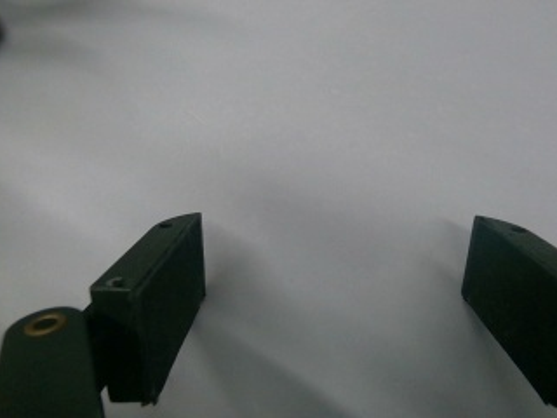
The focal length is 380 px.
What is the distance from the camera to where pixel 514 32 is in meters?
0.156

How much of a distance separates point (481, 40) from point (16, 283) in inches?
7.39

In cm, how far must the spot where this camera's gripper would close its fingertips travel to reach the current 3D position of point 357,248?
1.0

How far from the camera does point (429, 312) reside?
0.099m

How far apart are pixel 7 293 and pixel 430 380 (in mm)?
114

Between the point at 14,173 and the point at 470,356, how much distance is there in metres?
0.148

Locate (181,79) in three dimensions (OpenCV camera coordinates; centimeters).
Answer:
(-3.7, -5.0, 14.7)

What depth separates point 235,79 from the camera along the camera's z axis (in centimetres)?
14.6

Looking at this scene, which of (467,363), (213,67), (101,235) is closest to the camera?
(467,363)

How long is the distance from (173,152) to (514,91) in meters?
0.128

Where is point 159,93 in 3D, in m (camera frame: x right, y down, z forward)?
(-0.044, -0.043, 0.144)

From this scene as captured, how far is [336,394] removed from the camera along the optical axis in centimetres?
9.0

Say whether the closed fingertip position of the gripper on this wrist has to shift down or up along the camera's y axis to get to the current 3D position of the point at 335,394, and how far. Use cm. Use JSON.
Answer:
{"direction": "down", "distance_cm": 3.8}

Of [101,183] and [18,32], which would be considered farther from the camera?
[18,32]

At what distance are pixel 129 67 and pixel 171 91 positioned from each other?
0.90 inches

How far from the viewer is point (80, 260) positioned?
111mm

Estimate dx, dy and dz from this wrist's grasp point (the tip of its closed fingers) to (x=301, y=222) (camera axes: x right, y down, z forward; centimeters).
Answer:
(-0.7, -0.3, 0.3)

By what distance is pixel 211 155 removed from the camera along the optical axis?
0.421 ft

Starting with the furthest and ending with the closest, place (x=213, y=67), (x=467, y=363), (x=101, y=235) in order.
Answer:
(x=213, y=67) → (x=101, y=235) → (x=467, y=363)

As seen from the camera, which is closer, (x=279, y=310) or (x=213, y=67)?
(x=279, y=310)

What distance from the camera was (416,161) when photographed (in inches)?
4.89

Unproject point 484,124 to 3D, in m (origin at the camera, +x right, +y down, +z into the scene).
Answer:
(0.074, -0.030, 0.131)

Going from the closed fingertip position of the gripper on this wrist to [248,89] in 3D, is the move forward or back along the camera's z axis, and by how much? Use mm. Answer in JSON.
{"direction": "forward", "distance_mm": 31}

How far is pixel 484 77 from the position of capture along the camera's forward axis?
0.143 m

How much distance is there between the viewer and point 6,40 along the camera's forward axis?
0.528 feet

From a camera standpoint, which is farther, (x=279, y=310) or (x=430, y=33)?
(x=430, y=33)

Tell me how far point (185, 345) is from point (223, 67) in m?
0.105
